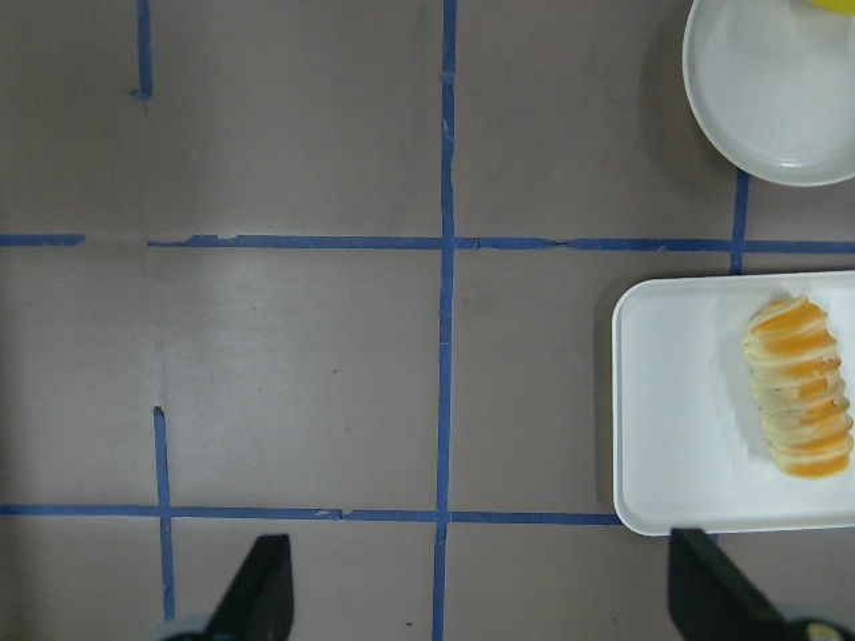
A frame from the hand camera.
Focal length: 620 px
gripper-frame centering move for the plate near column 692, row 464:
right: 21.2 cm; down: 10.7 cm
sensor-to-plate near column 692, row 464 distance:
53.4 cm
